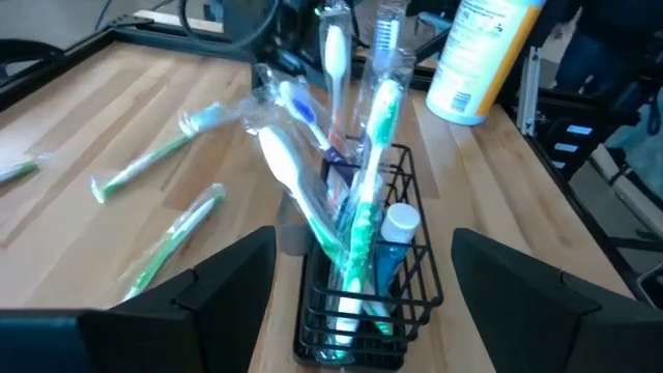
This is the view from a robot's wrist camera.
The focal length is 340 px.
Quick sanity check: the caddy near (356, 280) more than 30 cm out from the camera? no
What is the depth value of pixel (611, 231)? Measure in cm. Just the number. 174.3
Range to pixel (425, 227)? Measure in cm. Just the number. 23.6
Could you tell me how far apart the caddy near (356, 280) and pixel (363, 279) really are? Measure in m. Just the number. 0.005
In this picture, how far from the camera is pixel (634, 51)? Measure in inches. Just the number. 23.2
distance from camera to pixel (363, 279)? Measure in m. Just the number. 0.207
